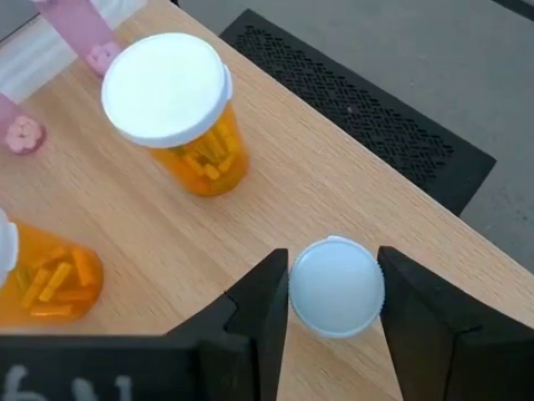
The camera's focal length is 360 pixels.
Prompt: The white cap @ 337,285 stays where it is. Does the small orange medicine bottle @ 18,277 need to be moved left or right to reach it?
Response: right

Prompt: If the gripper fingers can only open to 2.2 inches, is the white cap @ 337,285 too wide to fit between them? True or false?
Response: false

